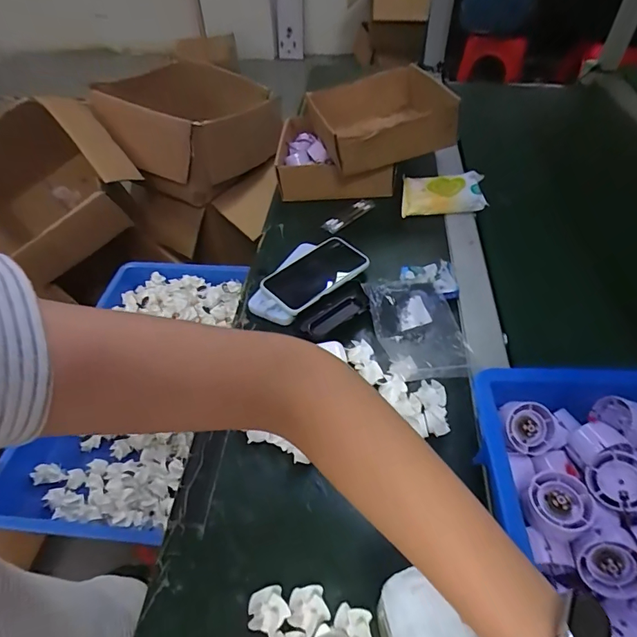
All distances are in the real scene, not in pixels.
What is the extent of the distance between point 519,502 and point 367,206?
526 millimetres

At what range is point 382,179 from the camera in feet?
2.355

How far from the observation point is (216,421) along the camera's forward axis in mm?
244

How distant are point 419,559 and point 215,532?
9.22 inches

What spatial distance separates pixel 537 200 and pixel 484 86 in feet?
2.989

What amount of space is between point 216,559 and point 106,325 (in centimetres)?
27.8

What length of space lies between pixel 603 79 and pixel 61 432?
142.7cm

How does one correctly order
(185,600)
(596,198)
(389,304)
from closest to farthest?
(185,600), (389,304), (596,198)

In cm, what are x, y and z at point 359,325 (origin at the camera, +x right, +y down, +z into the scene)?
(5.3, 0.9, 54.0)

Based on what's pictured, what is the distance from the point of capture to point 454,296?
1.856 ft

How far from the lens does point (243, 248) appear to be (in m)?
1.473

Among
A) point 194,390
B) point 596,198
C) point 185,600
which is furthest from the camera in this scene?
point 596,198

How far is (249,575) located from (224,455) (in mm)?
117

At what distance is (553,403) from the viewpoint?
40.7 centimetres

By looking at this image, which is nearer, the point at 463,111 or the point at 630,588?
the point at 630,588

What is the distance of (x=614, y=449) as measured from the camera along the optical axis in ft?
1.167

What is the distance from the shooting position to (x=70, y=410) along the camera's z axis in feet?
0.669

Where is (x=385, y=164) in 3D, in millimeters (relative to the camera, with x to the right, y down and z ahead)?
(112, -255, 688)

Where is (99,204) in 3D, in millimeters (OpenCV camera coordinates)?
(-609, -317, 1157)

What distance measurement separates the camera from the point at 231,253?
1485 millimetres

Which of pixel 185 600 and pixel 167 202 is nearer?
pixel 185 600

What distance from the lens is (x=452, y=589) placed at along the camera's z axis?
222 millimetres

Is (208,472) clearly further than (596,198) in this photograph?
No
